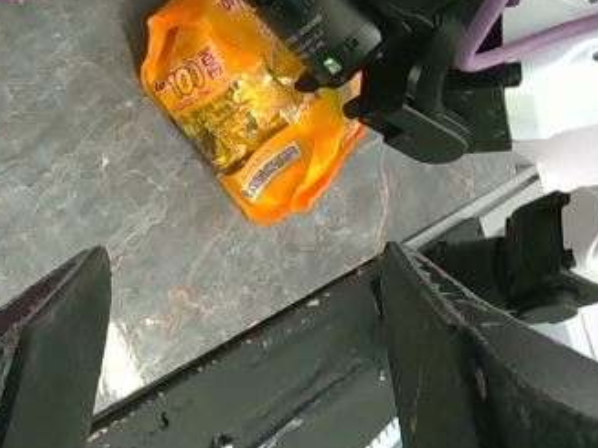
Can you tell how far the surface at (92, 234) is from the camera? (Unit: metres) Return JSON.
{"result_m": 0.378}
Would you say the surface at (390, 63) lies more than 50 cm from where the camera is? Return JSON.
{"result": false}
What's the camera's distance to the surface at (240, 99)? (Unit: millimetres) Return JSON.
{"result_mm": 412}
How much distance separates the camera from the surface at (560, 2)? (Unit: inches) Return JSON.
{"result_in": 13.6}
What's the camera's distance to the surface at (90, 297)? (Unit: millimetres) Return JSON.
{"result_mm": 130}
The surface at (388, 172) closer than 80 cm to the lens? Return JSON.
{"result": true}
